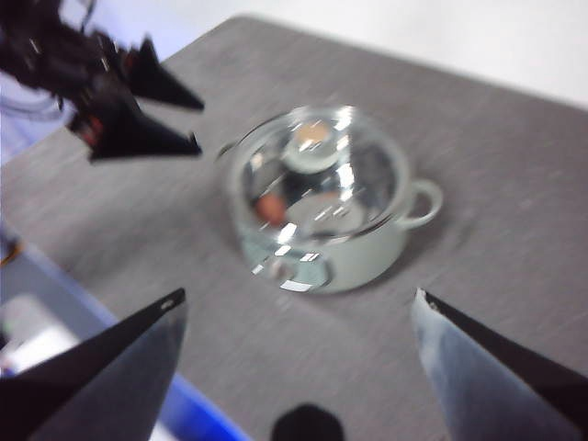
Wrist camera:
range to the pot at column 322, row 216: 0.621 m
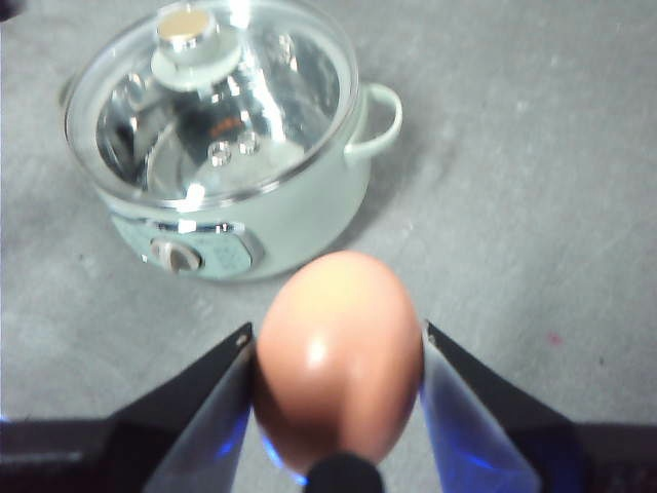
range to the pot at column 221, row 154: 0.495 m
